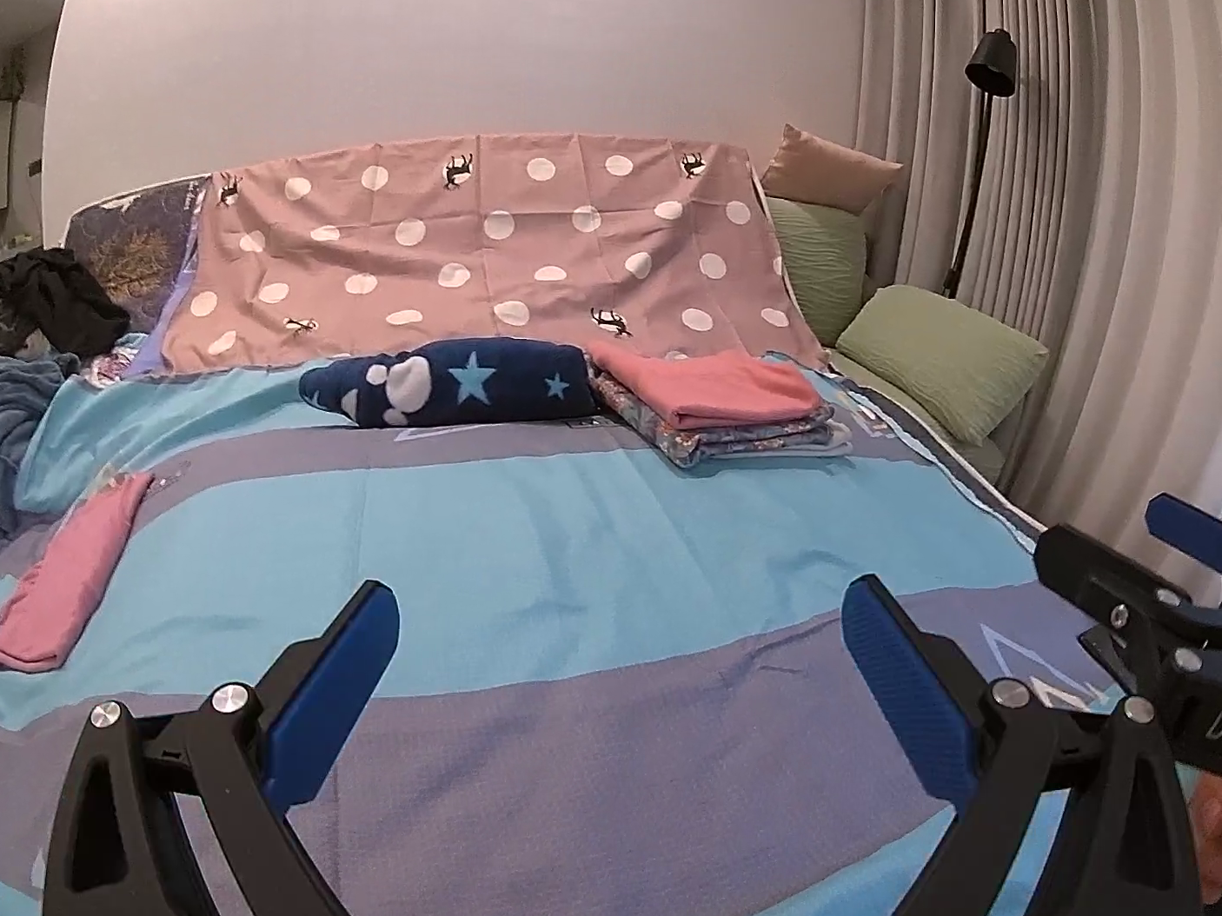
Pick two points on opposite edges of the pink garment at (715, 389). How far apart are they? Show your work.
True size ~ 20.9 cm
Edges: (624, 384), (819, 396)
Size in the image = sqrt((819 - 624)**2 + (396 - 384)**2) = 195 px
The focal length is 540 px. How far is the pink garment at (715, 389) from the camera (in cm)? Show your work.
Distance from the camera = focal length * true size / size in the image = 540 * 20.9 / 195 = 57.9 cm
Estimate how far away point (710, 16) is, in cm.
118.8
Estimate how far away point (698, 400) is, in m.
0.505
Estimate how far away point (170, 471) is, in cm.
44.9
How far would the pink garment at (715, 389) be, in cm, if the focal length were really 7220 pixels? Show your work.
Distance from the camera = focal length * true size / size in the image = 7220 * 20.9 / 195 = 773.8 cm
